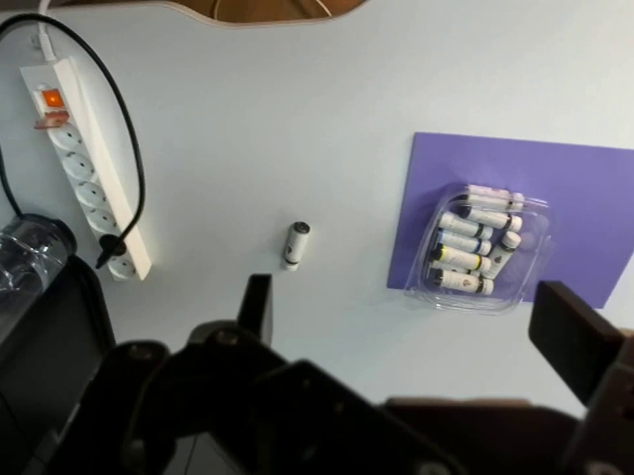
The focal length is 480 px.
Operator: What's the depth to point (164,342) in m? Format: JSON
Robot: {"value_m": 0.879}
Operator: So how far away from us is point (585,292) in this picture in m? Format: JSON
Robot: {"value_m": 0.734}
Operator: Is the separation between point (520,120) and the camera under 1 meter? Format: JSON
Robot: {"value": true}
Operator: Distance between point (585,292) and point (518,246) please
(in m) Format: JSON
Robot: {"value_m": 0.155}
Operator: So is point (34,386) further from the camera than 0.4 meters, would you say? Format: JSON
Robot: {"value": true}
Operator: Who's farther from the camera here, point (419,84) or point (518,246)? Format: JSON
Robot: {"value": "point (518,246)"}
